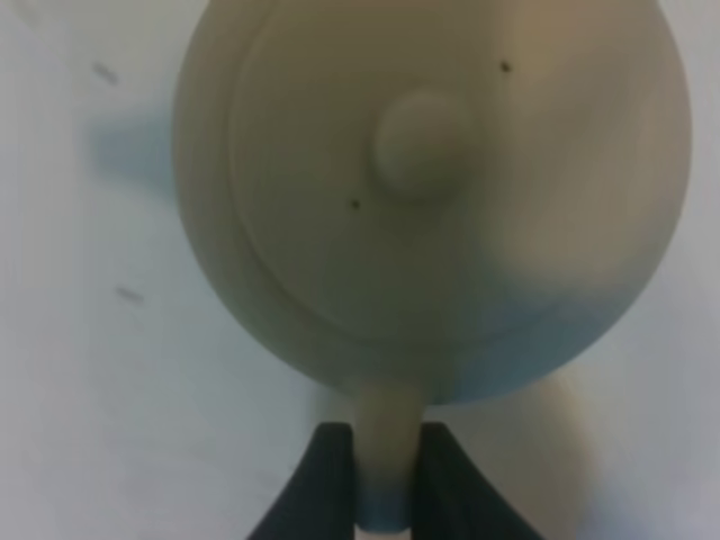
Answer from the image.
please estimate depth for the spot at x=719, y=164
Roughly is fine.
=> 21 cm
Tell me which of the spot at x=649, y=374 and the spot at x=701, y=28 sits nearer to the lens.
=> the spot at x=701, y=28
How far apart are the spot at x=719, y=164 and the spot at x=701, y=28 in real space, point to point? Roughly is fine.
=> 4 cm
I need to know which of the spot at x=20, y=414 and the spot at x=680, y=430 is farther from the camera.
=> the spot at x=20, y=414
Camera-to-spot at x=703, y=116 range? Roughly is fine.
=> 20 cm
If I drew a straight line from the spot at x=703, y=116 to the spot at x=680, y=430, how long would it be? Roughly is fine.
=> 11 cm
Need depth of the spot at x=587, y=410 from the camera. Roughly is fine.
=> 25 cm
